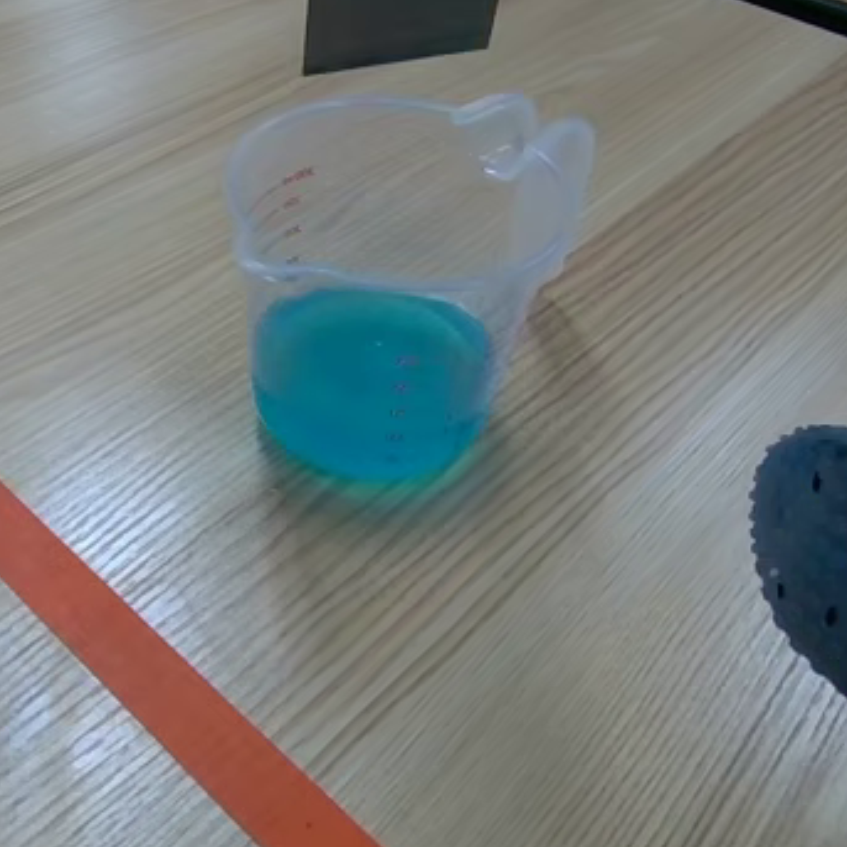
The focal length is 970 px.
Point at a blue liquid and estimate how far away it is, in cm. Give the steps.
Position in the image: (371, 379)
Opposite edges: (254, 375), (488, 395)
Size in the image = √((488 - 254)² + (395 - 375)²) = 235 px
True size ≈ 6.9 cm
Distance from the camera = focal length × true size / size in the image = 970 × 6.9 / 235 = 28.5 cm
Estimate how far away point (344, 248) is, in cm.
32.4
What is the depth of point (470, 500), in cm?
29.6
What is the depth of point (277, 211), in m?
0.295
